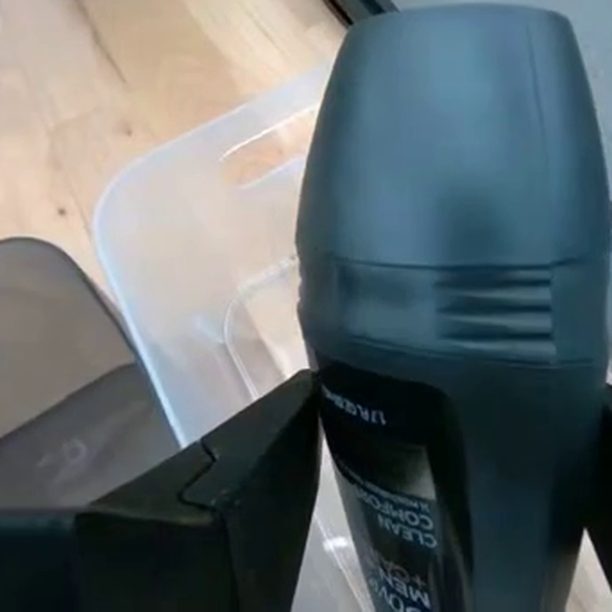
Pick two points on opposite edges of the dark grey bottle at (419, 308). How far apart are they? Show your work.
Real size ≈ 4.2 cm
Edges: (299, 308), (603, 308)
Size in the image = 603 - 299 = 304 px
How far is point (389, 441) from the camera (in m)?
0.080
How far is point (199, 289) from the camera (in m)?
0.229
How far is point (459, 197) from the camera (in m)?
0.071
